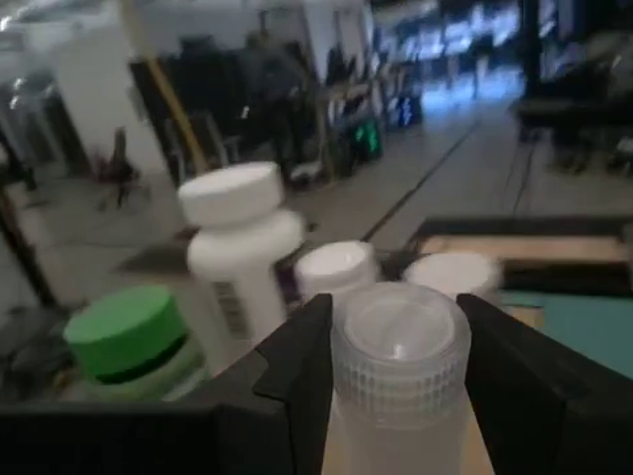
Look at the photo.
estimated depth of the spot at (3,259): 3.05 m
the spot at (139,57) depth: 4.34 m
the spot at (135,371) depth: 0.18 m
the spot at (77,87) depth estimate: 4.36 m
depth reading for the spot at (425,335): 0.09 m
